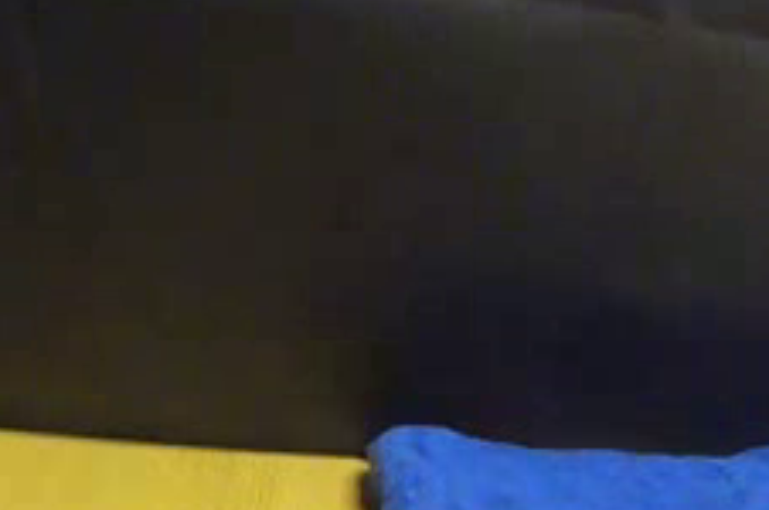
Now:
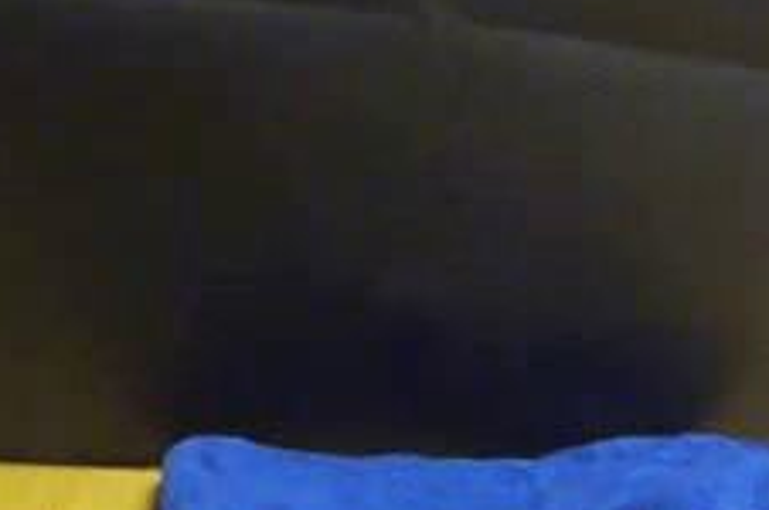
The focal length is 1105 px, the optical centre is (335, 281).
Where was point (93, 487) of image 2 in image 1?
[300, 474]
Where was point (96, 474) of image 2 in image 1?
[302, 461]
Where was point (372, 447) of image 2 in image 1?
[578, 441]
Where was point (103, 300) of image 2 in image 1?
[330, 288]
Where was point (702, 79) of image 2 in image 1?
out of view
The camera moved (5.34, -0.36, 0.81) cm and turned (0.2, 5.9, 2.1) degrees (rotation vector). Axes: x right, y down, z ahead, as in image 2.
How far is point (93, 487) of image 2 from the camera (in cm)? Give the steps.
In image 1: (300, 474)
Lens distortion: too large to triangulate
Depth: about 56.1 cm
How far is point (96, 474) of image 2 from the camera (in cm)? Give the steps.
In image 1: (302, 461)
Lens distortion: too large to triangulate
Depth: about 57.8 cm
